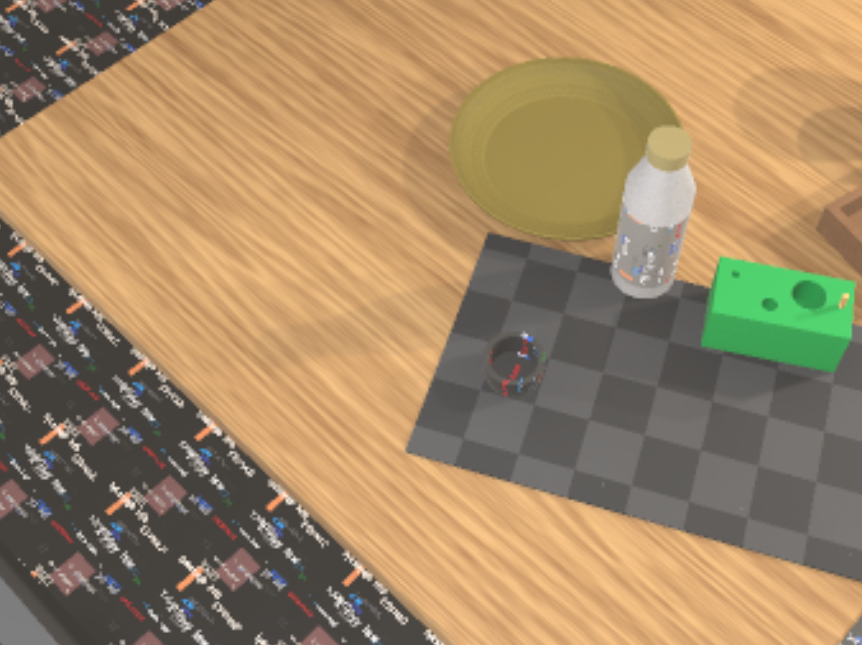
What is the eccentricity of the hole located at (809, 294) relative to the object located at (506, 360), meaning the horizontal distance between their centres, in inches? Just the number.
9
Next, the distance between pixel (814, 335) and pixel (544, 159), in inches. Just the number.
11
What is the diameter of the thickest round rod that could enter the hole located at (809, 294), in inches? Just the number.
1
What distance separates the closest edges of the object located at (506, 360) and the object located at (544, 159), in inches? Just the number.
4
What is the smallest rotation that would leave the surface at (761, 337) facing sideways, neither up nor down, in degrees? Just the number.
0
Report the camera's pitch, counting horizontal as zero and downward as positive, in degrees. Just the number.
58
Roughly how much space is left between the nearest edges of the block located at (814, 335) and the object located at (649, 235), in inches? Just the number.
1
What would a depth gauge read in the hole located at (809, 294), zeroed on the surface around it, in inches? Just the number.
1
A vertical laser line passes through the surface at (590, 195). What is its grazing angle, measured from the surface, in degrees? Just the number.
90
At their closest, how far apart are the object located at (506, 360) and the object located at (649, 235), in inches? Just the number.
4
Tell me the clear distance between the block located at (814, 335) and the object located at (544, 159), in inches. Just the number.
3
